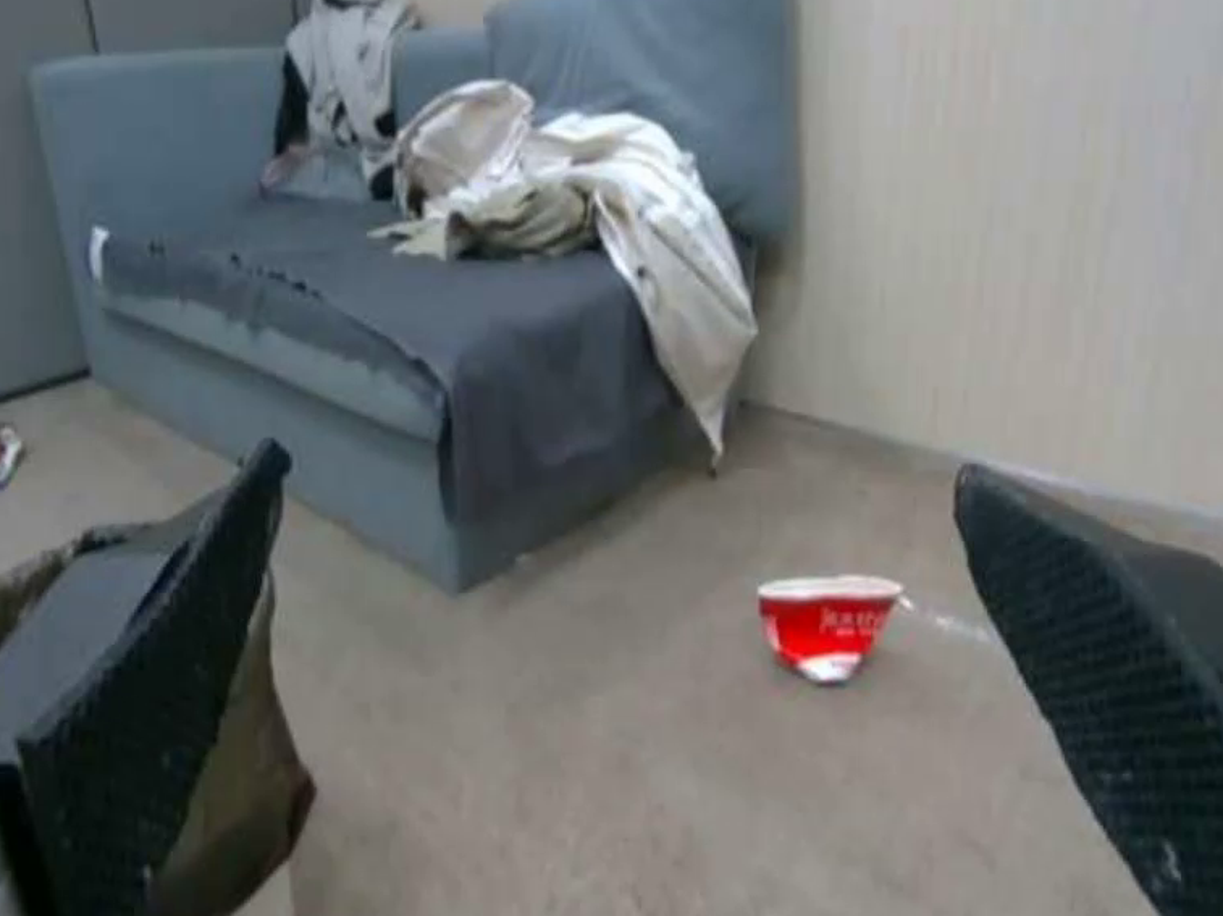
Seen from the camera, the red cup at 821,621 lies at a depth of 87.7 centimetres.
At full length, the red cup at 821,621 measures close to 12.6 centimetres.
